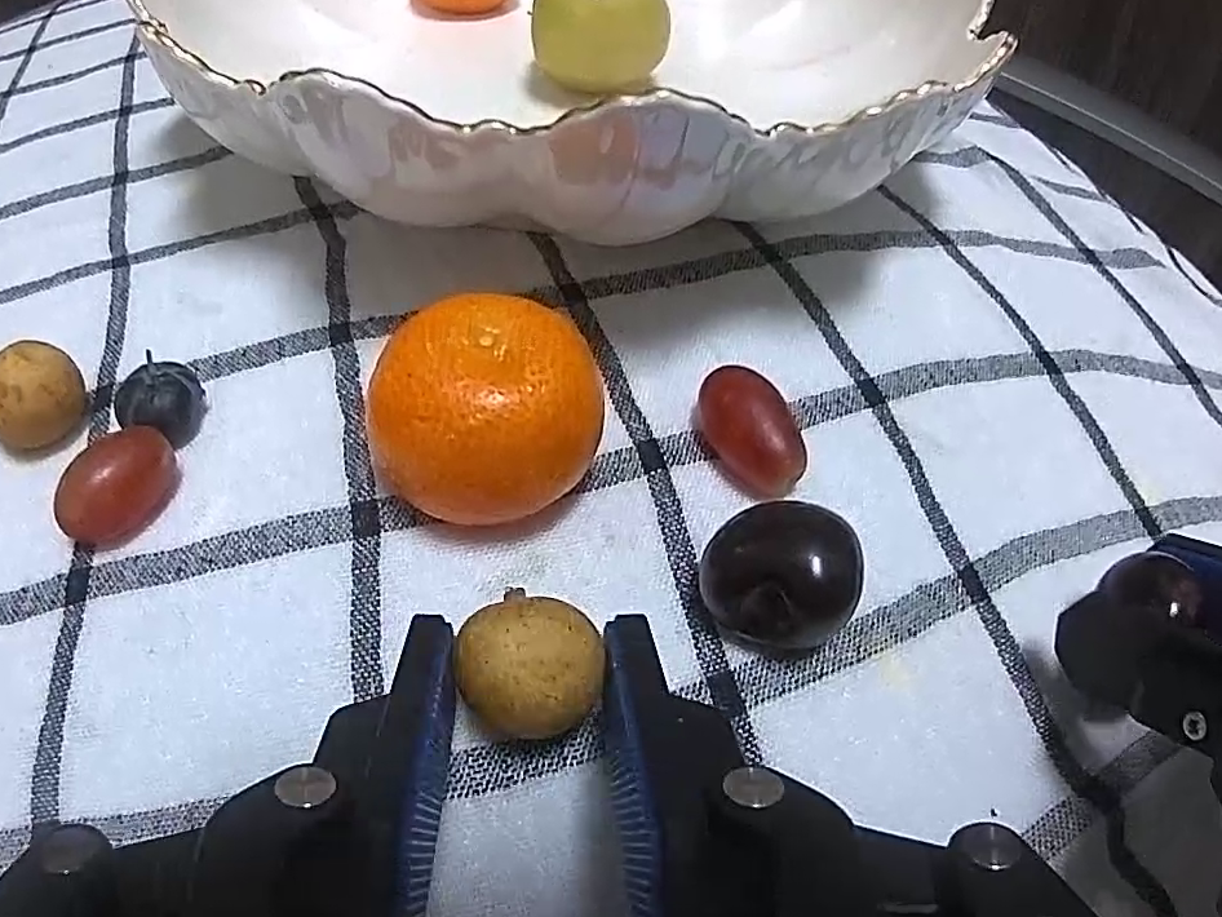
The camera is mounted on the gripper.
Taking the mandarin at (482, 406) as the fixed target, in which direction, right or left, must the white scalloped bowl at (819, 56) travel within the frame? left
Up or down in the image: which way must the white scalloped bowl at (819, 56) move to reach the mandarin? down
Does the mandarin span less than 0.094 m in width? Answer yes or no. yes
